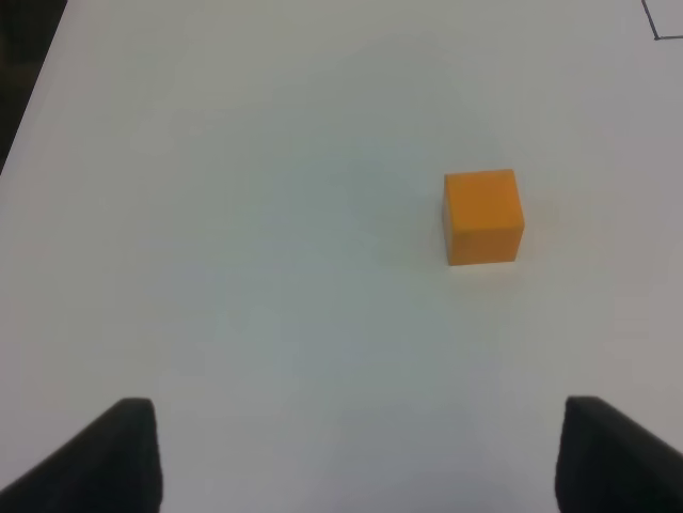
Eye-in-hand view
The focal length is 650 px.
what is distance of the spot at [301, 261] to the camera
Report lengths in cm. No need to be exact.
41 centimeters

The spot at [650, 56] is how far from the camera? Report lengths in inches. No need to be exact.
18 inches

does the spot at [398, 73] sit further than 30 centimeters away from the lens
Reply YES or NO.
YES

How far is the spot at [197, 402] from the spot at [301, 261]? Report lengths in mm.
105 millimeters

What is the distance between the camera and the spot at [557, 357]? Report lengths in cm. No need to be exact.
36 centimeters

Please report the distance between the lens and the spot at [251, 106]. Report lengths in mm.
477 millimeters

